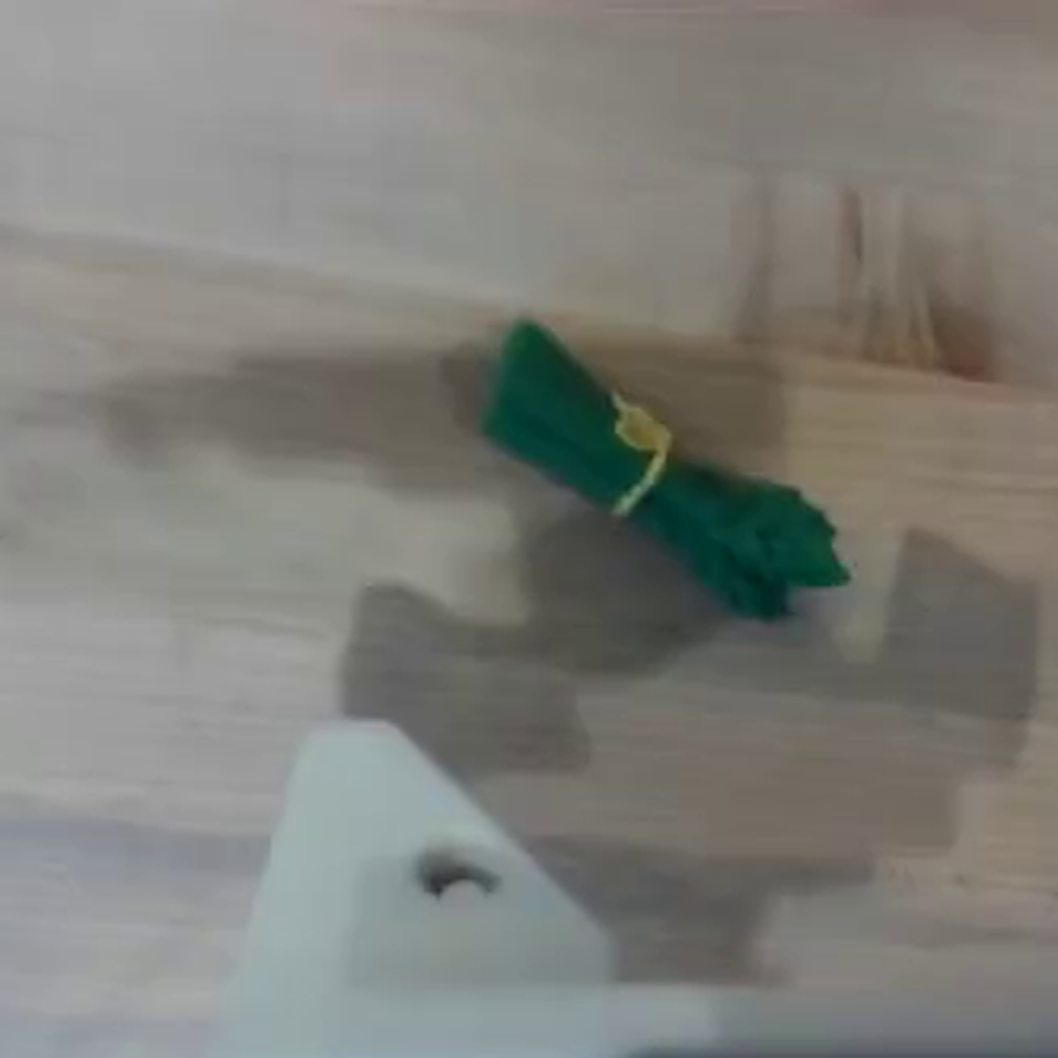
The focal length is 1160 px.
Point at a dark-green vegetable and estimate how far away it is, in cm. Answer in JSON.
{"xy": [661, 492], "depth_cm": 28.2}
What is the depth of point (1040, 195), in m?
0.32
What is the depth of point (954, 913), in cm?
32.6
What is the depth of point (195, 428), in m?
0.28
